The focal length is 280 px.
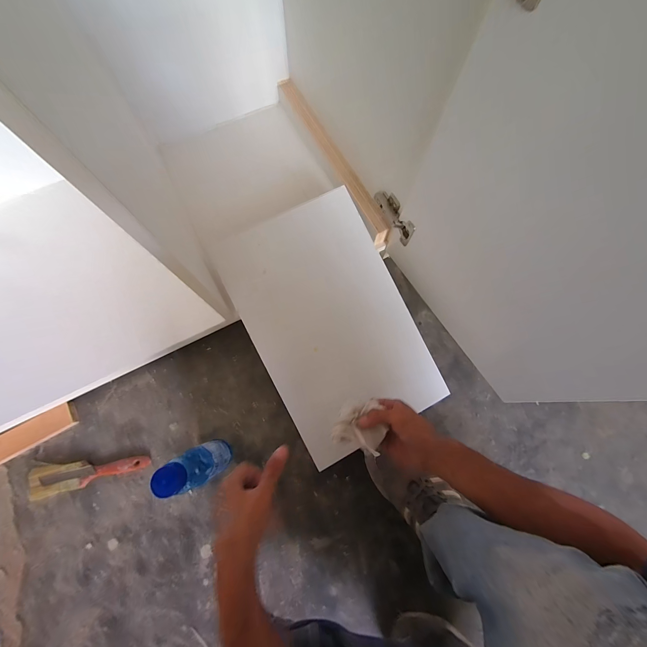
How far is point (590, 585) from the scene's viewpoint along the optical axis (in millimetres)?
167

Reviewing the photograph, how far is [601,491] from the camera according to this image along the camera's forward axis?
0.547m

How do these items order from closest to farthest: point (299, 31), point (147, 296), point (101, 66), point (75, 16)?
1. point (75, 16)
2. point (101, 66)
3. point (299, 31)
4. point (147, 296)

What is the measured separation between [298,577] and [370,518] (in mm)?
167

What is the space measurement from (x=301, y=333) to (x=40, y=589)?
0.656m

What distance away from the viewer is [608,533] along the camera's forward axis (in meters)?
0.296

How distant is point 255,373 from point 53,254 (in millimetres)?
734

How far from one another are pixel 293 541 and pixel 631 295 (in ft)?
2.089

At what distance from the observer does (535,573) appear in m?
0.189

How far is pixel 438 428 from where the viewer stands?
23.26 inches

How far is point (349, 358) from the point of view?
563 millimetres

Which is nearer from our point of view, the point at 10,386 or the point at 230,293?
the point at 230,293

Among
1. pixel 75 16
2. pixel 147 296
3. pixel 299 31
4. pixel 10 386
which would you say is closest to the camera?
pixel 75 16

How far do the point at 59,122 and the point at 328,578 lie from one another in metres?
0.918

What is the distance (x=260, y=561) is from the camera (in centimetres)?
51.2

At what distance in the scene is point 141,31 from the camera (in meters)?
0.497

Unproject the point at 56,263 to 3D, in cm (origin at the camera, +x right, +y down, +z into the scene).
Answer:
(-78.7, -17.7, 81.6)

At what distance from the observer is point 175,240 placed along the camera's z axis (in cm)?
58.1

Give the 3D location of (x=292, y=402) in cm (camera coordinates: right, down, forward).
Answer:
(-5.9, 15.3, 53.3)

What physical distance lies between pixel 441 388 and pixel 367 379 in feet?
0.507

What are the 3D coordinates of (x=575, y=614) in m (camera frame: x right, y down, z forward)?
(0.143, 0.166, 0.158)
